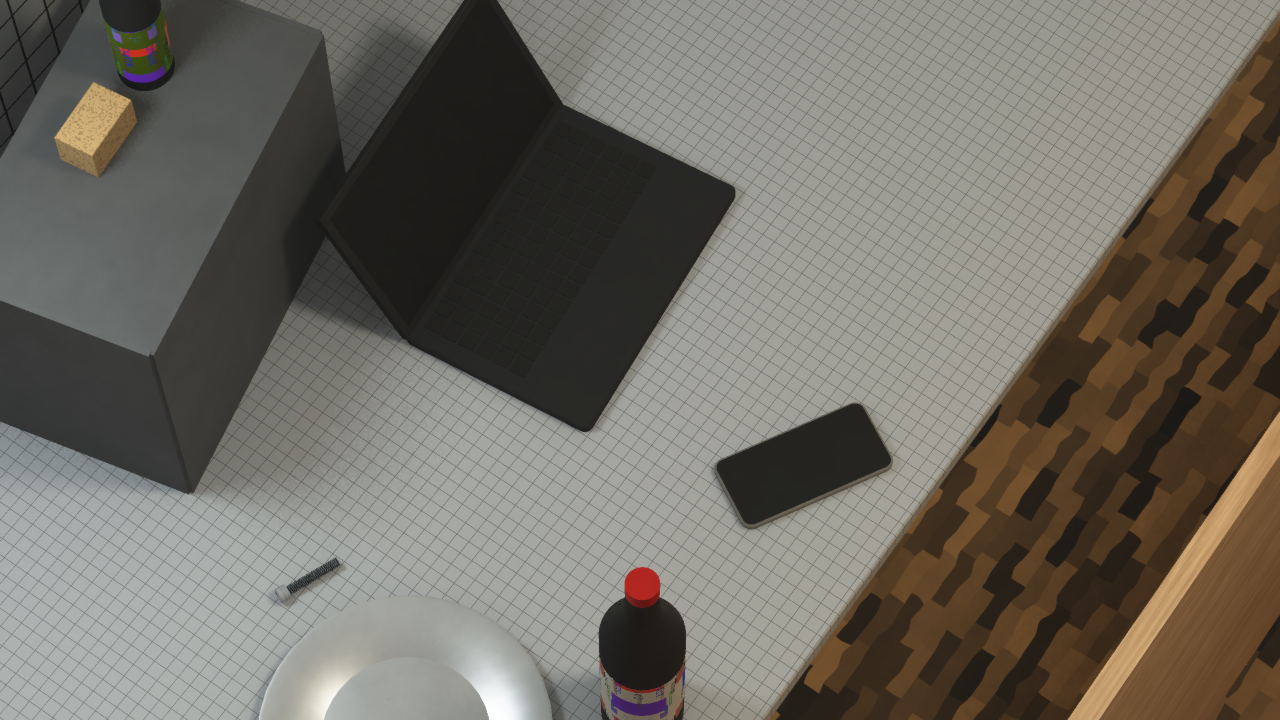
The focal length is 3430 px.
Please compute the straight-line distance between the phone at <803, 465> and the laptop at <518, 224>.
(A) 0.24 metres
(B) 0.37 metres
B
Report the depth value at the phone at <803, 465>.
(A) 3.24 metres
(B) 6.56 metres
A
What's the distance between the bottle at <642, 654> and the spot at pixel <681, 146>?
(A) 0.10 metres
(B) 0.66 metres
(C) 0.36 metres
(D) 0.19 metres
B
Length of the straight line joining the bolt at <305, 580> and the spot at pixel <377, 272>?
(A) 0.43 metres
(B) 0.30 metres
B
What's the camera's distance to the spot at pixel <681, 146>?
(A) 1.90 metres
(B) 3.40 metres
B
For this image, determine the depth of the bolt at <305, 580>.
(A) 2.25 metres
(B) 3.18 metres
B
